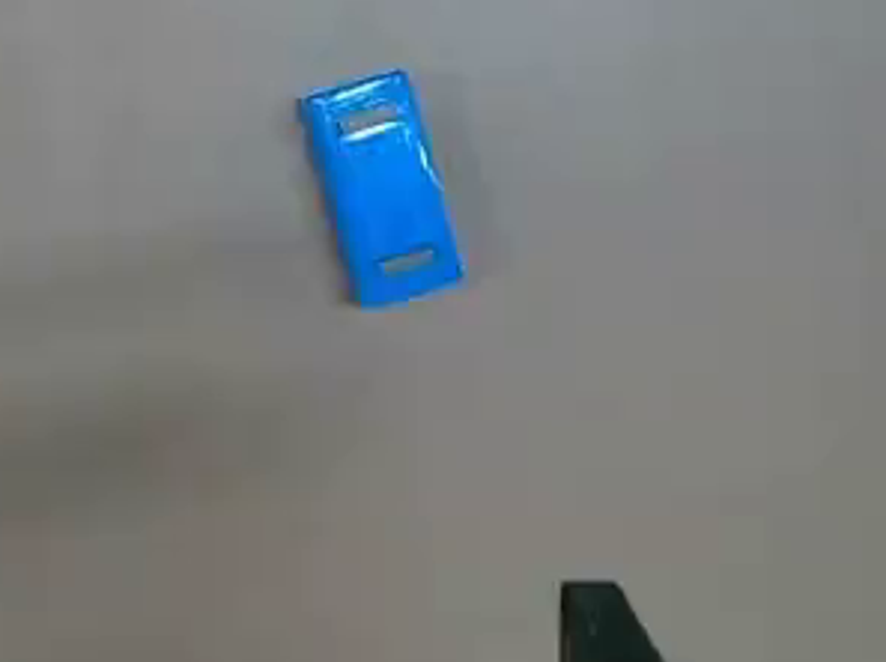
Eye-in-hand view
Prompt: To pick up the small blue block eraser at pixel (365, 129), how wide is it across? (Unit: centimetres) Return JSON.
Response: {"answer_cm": 5.3}

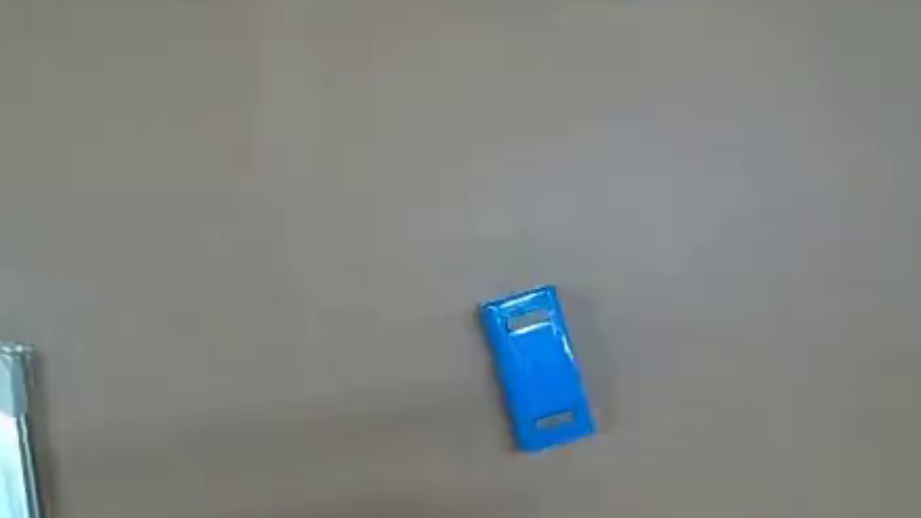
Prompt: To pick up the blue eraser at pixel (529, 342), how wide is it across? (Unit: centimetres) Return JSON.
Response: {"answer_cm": 5.3}

